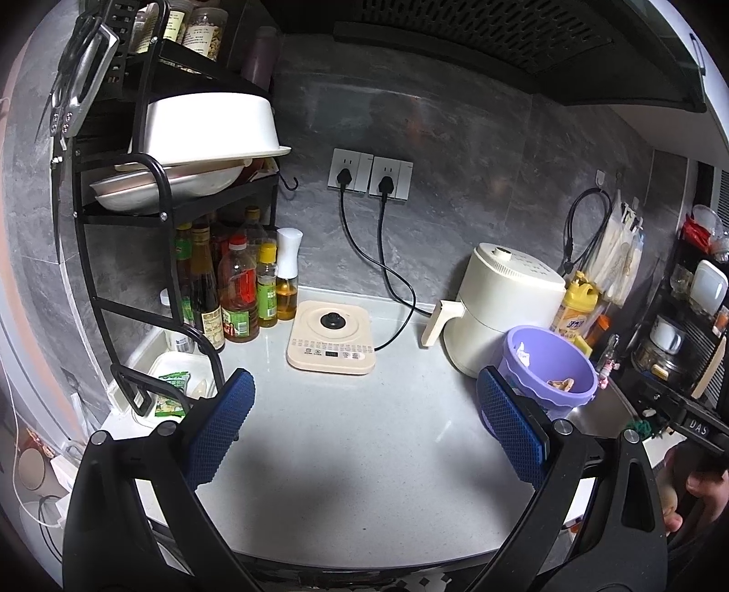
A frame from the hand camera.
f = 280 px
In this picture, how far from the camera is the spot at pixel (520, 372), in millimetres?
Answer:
356 mm from the camera.
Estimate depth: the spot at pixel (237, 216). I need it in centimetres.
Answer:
The spot at pixel (237, 216) sits about 58.0 cm away.
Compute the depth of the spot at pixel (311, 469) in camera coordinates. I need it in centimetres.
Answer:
The camera is 33.5 cm from the spot at pixel (311, 469).
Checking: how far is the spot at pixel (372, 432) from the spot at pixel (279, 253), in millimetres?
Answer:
Approximately 399 mm.
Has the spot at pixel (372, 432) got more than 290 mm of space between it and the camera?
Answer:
yes
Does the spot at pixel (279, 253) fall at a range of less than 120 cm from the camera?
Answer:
yes
